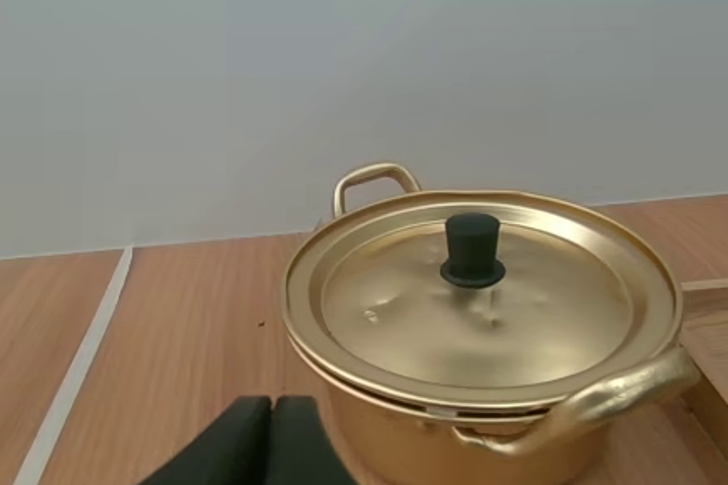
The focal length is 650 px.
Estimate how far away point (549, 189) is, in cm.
49.3
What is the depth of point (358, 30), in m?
0.426
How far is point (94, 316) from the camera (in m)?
0.422
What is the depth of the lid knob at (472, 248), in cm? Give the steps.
Actual span: about 3.2 cm
Edge pixels: (472, 213), (472, 288)
Span in pixels = 288 - 213 = 75 px
Distance = focal length * actual span / span in pixels = 650 * 3.2 / 75 = 27.7 cm
